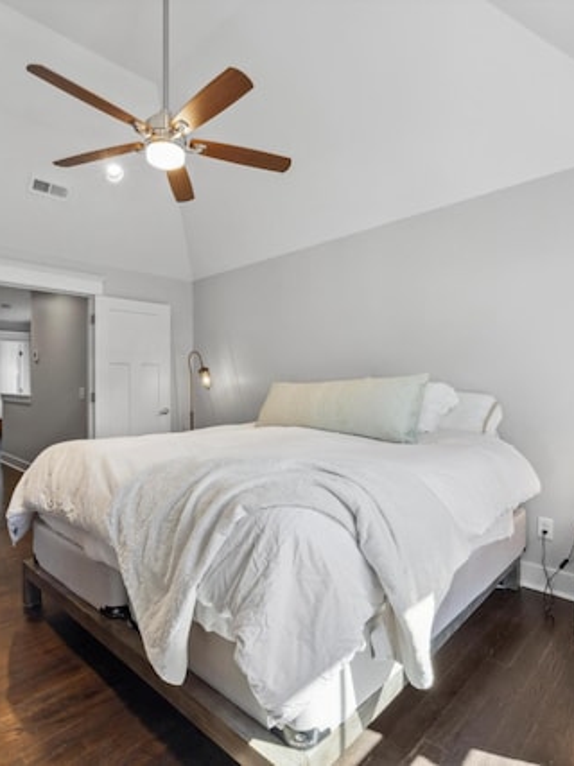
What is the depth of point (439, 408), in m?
2.679
